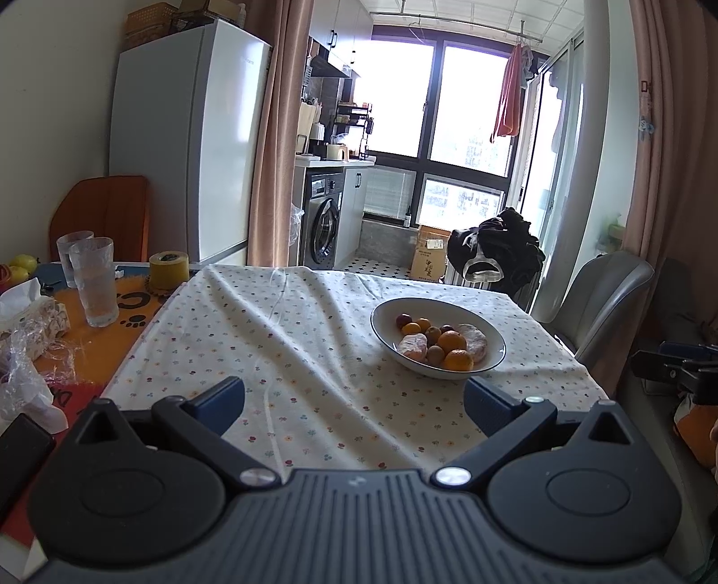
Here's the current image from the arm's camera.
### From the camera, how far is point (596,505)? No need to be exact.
Maybe 4 centimeters.

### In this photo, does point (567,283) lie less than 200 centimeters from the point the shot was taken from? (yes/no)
Yes.

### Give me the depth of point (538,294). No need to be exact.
It's roughly 144 centimeters from the lens.

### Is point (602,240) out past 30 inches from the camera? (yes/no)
Yes.

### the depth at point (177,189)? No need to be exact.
Point (177,189) sits about 99 centimeters away.

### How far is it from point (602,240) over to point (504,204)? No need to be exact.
Straight line: 165 centimeters.

